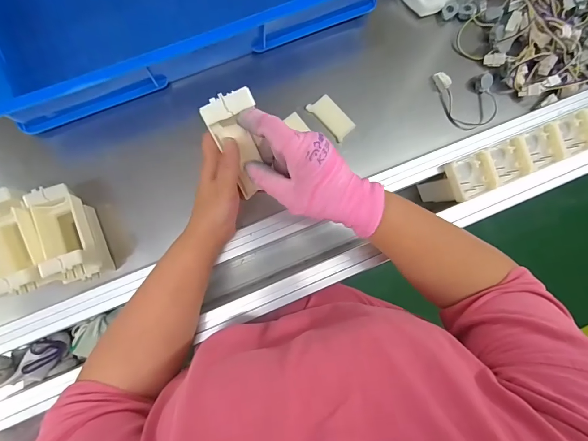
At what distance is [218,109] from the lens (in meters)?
0.310

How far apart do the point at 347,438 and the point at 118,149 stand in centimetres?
57.6

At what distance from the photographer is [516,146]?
1.420 feet

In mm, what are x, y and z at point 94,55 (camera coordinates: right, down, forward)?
(-313, -260, 536)

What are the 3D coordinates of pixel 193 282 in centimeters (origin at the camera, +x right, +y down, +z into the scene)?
(-10.0, 6.1, 33.9)

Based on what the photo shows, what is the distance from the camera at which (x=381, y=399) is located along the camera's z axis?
0.225 meters

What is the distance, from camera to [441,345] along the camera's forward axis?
25.6 centimetres

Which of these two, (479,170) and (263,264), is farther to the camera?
(263,264)

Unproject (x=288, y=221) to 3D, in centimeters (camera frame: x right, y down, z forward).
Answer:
(-0.7, 0.1, 41.9)

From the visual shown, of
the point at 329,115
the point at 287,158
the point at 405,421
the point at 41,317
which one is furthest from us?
the point at 329,115

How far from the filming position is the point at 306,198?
1.001 feet

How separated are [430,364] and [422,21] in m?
0.597

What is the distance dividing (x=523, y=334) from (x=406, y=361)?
94 mm

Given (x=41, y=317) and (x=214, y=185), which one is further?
(x=41, y=317)

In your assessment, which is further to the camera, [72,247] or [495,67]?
[495,67]

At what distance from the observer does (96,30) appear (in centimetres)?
54.4

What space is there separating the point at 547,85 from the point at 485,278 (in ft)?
1.484

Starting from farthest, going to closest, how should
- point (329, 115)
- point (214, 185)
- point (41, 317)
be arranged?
point (329, 115)
point (41, 317)
point (214, 185)

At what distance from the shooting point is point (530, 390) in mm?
213

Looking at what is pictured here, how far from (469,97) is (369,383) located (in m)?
0.554

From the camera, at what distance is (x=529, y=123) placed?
17.48 inches

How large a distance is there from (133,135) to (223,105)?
0.359 metres

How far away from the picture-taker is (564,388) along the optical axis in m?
0.209
